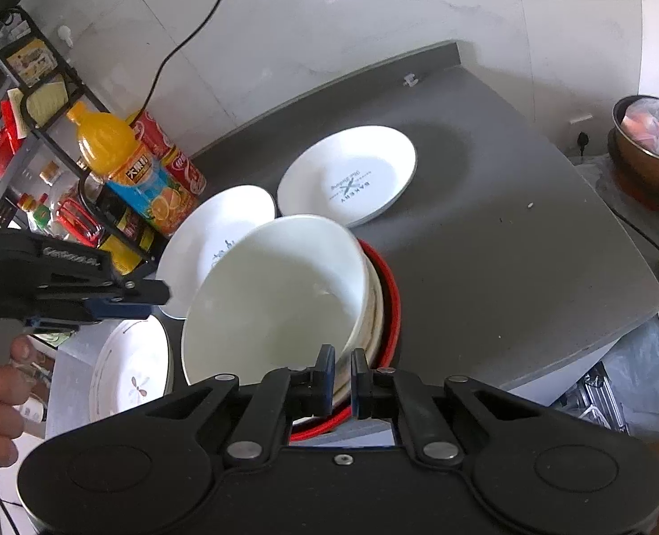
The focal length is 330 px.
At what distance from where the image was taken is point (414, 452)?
5.5cm

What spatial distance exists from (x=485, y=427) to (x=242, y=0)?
58.3 cm

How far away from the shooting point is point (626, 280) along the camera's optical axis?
0.688 feet

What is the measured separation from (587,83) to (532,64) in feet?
0.634

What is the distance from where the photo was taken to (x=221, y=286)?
9.17 inches

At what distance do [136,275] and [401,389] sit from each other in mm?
561

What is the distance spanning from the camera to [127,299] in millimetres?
191

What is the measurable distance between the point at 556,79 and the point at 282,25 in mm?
578

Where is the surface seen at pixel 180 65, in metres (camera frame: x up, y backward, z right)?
(0.345, -0.449, -0.259)

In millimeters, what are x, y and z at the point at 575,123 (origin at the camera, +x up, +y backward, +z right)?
(369, -605, 608)

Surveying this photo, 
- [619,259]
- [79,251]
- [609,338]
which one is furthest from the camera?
[619,259]

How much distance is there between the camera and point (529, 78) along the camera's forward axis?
1.708 ft

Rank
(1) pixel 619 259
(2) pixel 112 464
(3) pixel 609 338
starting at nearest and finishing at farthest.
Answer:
(2) pixel 112 464 < (3) pixel 609 338 < (1) pixel 619 259

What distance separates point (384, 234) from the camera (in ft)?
1.154

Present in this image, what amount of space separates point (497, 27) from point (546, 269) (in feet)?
1.638

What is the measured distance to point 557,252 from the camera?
25.6cm

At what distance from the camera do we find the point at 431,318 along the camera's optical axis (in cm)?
28.1

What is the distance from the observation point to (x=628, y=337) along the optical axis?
383 millimetres

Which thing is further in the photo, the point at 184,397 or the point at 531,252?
the point at 531,252

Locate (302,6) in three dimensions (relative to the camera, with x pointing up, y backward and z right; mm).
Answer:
(415, -407, -49)

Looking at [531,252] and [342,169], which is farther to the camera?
[342,169]

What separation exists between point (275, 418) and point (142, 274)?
55.1 centimetres

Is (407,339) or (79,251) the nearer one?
(79,251)
